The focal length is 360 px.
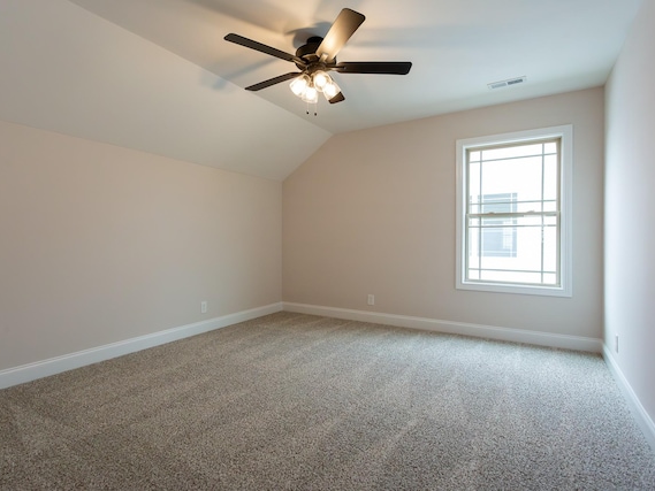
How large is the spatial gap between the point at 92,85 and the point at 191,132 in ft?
3.58

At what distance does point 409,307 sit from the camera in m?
4.73

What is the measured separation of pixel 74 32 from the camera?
243 cm

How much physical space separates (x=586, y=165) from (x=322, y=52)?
3.05 metres

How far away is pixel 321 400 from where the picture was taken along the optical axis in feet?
8.52

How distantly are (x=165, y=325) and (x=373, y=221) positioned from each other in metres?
2.95

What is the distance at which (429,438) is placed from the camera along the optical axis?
212 cm

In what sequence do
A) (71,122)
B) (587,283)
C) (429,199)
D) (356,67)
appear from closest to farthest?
(356,67)
(71,122)
(587,283)
(429,199)

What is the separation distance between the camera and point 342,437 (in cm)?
211

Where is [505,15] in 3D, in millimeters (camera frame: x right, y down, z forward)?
(1225, -1587, 2516)

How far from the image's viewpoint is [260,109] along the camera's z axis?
13.4 feet

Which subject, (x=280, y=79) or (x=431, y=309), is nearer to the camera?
(x=280, y=79)

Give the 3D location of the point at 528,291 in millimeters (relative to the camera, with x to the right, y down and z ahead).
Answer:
(2216, 507, 4041)

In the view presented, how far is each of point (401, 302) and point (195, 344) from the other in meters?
2.62

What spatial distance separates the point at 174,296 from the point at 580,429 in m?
3.85

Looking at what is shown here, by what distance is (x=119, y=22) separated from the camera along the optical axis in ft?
8.19

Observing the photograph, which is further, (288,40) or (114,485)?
(288,40)

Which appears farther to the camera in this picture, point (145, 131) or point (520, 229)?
point (520, 229)

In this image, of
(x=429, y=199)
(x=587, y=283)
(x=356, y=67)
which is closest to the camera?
(x=356, y=67)

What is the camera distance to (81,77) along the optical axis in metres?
2.75

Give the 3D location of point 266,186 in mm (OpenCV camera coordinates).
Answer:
(-950, -910, 5482)

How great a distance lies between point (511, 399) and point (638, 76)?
2400mm

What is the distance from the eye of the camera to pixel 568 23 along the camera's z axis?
262 centimetres
